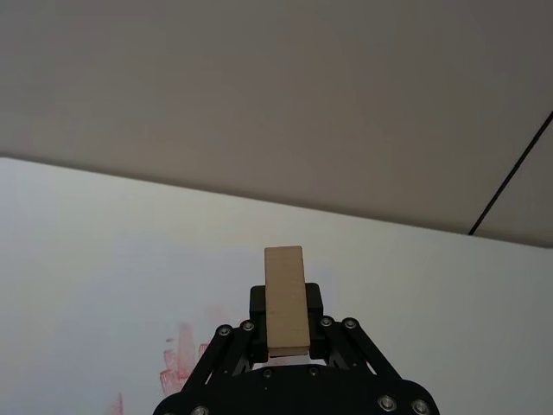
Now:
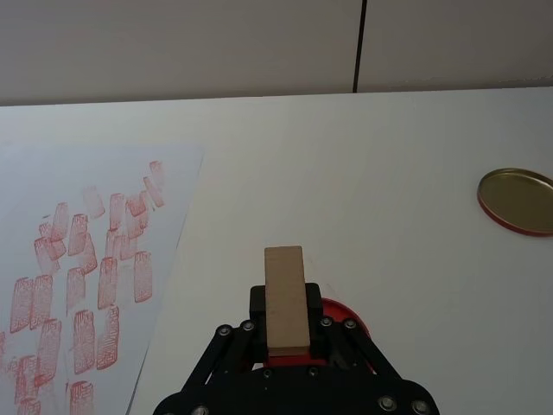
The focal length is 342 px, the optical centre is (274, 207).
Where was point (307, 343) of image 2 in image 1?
moved
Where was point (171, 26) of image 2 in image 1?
[322, 143]
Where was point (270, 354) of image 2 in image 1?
moved
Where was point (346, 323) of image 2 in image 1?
on the gripper
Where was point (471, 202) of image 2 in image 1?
out of view
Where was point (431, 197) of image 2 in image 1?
out of view
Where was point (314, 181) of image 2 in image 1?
[473, 359]
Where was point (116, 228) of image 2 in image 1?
hidden
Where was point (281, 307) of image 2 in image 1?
moved
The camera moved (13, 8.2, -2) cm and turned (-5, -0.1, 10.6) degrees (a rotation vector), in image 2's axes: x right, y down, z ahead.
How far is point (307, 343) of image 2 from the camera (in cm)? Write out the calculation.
In image 1: it moved, so can't triangulate
Depth ~ 14.3 cm
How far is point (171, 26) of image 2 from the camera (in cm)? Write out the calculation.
In image 1: (322, 143)
Lens distortion: small
With the camera's turn undone = (322, 143) rotated by (5, 0.1, -10.6) degrees = (308, 104)
Shift in x = 308 - 171 = 137 px
Pixels from centre = 308 - 274 = 34 px
Depth = (focal length * move right - pixels from centre * move ahead) / shift = (342 * 13 - 34 * (-2)) / 137 = (4446 - (-68)) / 137 = 4514 / 137 = 32.9 cm
